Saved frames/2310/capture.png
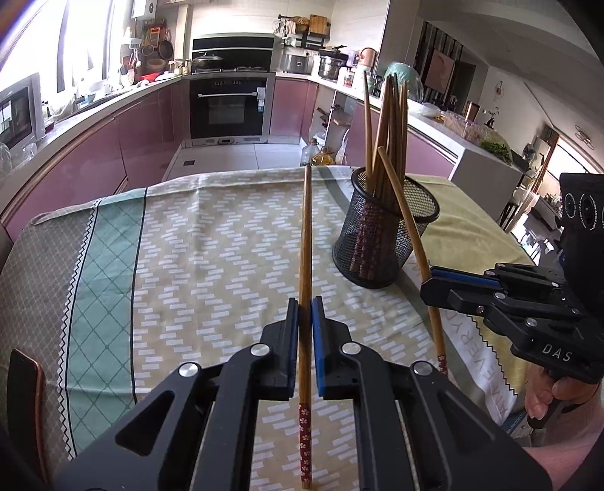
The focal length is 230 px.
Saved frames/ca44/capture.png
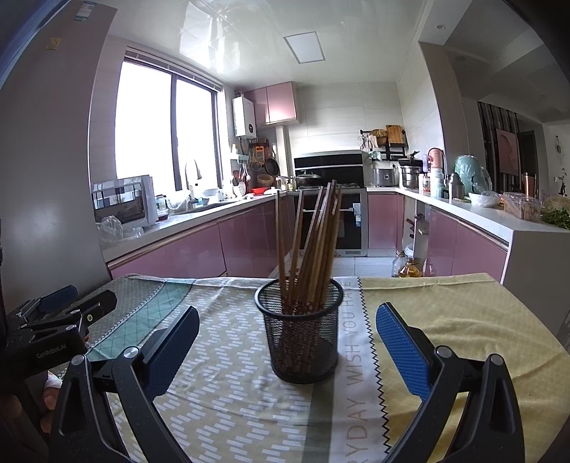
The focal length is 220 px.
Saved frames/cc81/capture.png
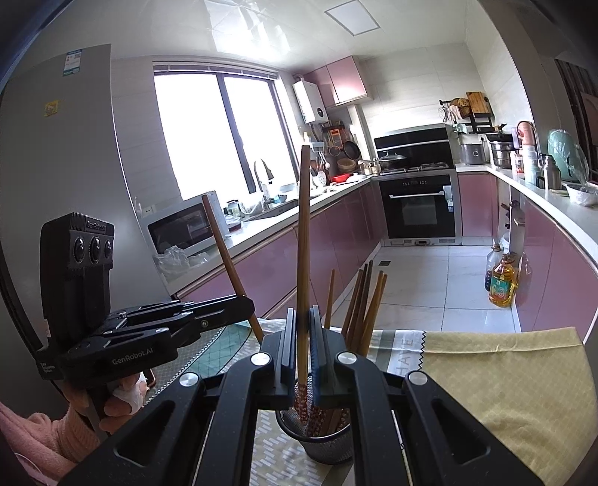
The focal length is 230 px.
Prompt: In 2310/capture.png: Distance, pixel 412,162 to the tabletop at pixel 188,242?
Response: Estimated: 898 millimetres.

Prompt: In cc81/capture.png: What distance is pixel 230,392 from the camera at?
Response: 61 millimetres.

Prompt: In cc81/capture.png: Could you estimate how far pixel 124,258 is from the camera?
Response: The camera is 507 millimetres from pixel 124,258.

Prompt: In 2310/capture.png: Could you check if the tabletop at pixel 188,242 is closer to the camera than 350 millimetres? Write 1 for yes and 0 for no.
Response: 1

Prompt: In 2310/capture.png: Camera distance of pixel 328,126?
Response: Roughly 1635 millimetres from the viewpoint.

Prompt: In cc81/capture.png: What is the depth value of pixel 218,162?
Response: 1598 millimetres from the camera.

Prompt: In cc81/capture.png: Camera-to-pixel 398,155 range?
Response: About 2116 millimetres.

